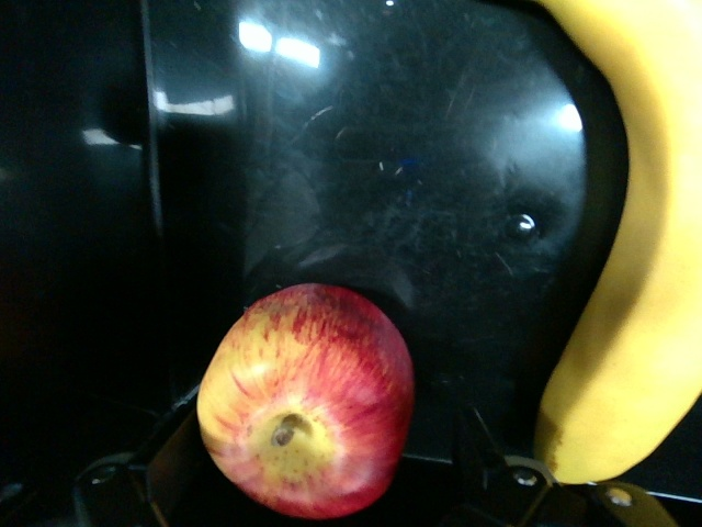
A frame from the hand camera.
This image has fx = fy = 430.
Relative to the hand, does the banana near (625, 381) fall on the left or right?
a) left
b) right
b)
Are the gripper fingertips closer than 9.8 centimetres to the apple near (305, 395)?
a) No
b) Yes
b)
